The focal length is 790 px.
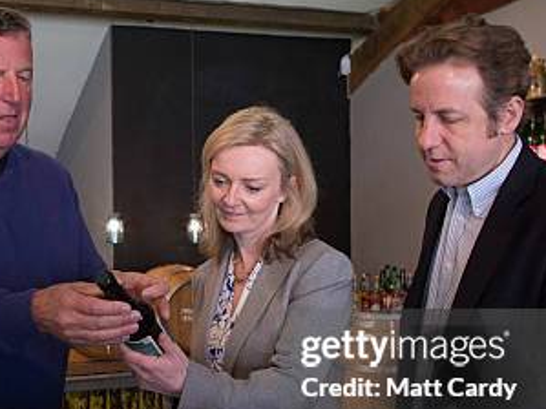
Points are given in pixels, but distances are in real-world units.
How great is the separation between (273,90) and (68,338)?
487 centimetres

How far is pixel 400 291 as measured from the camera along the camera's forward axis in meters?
5.26

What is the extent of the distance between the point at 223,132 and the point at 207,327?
18.9 inches

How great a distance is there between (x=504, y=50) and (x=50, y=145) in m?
5.05

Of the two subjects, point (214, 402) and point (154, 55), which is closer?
point (214, 402)

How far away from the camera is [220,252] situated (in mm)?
2038

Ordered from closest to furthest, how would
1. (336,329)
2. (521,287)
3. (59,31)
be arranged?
(521,287), (336,329), (59,31)

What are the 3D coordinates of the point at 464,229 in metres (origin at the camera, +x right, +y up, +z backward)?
(0.41, -0.05, -1.76)

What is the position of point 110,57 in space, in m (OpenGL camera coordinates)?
(-1.12, 1.01, -5.39)

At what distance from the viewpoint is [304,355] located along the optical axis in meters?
1.70

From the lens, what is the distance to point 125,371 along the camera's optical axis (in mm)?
3442

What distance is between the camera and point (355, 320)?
4.88 m

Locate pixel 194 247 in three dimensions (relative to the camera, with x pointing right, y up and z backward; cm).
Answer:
(-56, -31, -559)

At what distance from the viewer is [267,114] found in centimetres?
192

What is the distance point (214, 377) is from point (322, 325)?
0.92 feet

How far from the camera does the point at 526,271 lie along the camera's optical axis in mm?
1497

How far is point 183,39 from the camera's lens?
5.59 metres

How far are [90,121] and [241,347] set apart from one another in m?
4.28

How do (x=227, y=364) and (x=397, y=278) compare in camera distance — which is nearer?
(x=227, y=364)

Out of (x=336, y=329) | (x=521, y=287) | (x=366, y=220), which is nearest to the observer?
(x=521, y=287)

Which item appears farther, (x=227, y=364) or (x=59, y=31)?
(x=59, y=31)

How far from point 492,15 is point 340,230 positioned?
6.50 ft

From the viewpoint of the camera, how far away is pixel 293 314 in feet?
5.76
